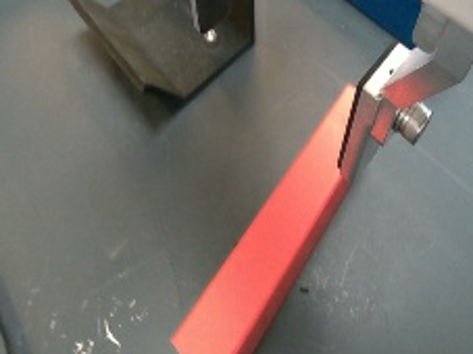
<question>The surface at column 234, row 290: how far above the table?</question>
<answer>39 mm</answer>
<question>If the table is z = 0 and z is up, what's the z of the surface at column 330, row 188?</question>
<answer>40 mm</answer>
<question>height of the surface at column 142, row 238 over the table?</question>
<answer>0 mm</answer>
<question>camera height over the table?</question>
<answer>191 mm</answer>
